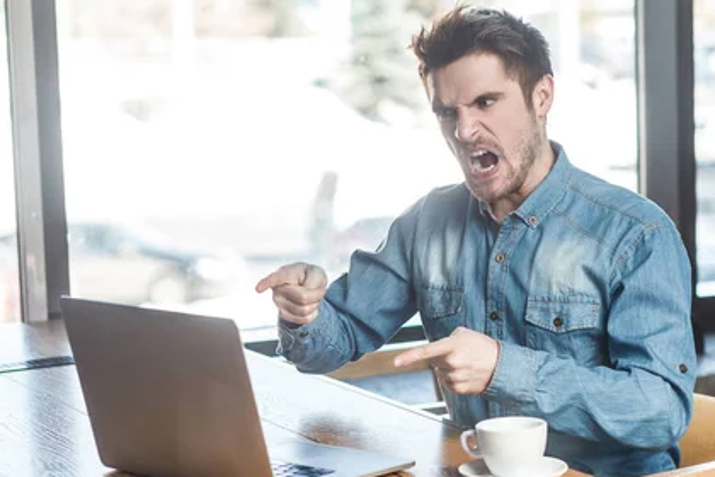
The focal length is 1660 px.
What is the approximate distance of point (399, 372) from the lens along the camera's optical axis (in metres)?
3.96

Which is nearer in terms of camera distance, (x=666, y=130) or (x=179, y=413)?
(x=179, y=413)

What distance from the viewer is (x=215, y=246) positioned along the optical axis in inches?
149

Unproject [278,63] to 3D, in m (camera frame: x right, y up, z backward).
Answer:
(-0.18, 0.39, -3.77)

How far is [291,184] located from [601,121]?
2.74 feet

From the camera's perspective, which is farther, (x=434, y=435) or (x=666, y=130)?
(x=666, y=130)

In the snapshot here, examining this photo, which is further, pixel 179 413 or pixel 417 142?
pixel 417 142

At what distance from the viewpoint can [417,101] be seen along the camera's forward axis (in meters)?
3.91

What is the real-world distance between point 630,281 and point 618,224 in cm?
10

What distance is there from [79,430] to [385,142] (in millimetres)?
1663

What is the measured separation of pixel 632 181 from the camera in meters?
4.19

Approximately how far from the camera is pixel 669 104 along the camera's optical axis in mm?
4118

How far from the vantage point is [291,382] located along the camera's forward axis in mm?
2676

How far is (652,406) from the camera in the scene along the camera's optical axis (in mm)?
2202

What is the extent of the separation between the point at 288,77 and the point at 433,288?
4.27 feet

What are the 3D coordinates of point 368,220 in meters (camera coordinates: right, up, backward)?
(0.03, 0.04, -3.91)

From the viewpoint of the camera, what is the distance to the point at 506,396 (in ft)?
7.03

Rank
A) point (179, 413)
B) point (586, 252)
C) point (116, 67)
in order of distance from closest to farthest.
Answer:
point (179, 413) < point (586, 252) < point (116, 67)

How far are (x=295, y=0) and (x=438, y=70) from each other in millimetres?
1349

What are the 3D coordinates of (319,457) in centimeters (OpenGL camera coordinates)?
(-5, -28, -212)

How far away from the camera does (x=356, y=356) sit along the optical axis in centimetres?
268

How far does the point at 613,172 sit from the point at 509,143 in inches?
70.1

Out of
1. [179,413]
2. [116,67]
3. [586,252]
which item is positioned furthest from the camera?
[116,67]
